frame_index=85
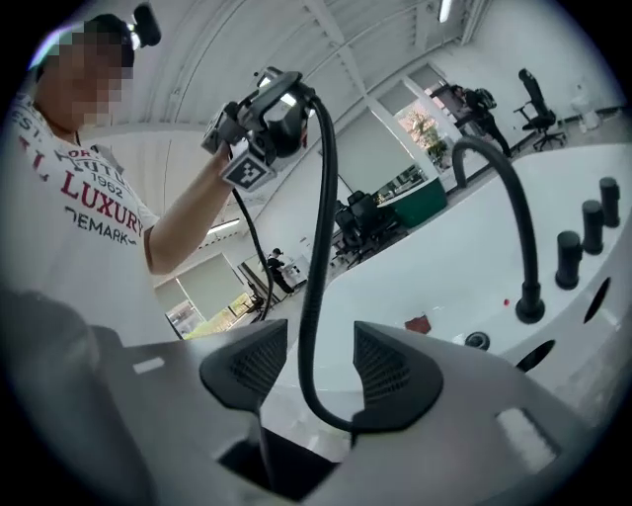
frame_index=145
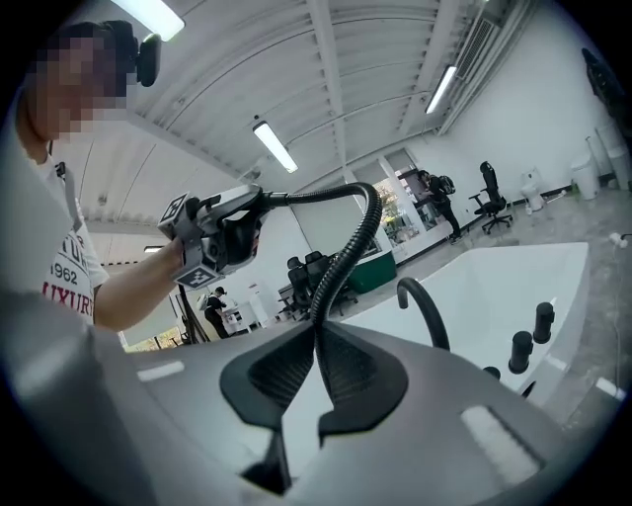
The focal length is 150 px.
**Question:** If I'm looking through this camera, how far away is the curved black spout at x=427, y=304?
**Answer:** approximately 0.18 meters

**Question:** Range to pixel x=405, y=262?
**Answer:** approximately 3.12 meters

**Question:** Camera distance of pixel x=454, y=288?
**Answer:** approximately 0.68 meters

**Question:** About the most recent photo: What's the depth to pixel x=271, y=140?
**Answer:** approximately 1.57 meters

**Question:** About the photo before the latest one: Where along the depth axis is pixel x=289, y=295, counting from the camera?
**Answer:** approximately 4.07 meters

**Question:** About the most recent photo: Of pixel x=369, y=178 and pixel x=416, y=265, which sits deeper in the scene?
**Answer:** pixel x=369, y=178

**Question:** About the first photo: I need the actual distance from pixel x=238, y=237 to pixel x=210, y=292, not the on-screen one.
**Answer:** approximately 2.10 meters

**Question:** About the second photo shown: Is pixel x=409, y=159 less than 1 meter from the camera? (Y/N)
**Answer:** N

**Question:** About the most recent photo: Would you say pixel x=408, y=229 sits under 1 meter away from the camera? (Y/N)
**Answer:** N

